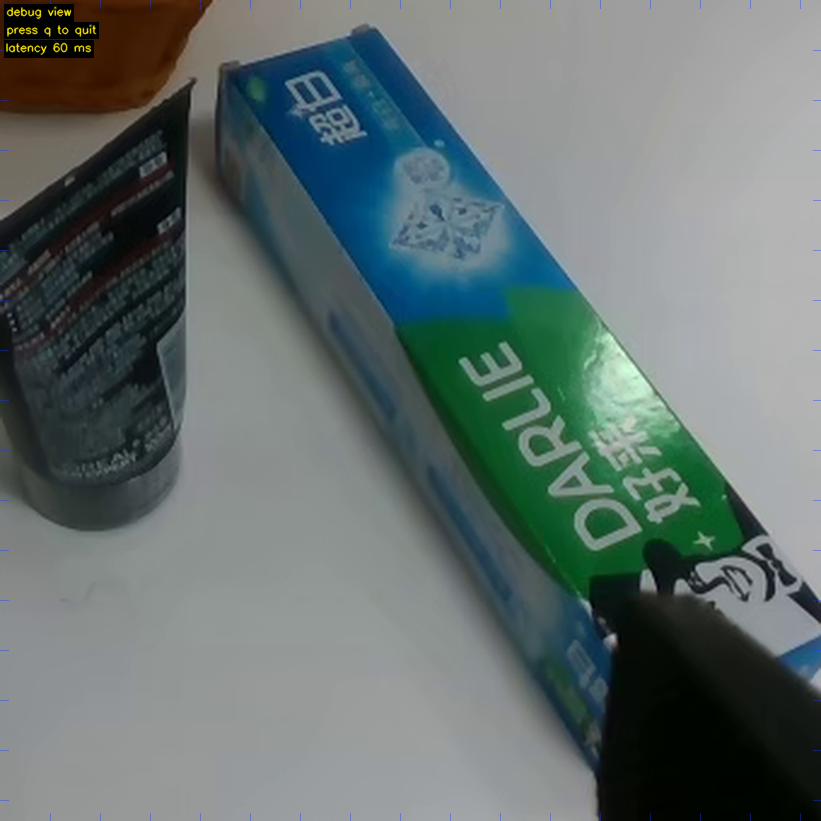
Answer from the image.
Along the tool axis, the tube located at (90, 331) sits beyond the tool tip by 23 cm.
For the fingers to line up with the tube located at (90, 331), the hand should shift 3 cm left.
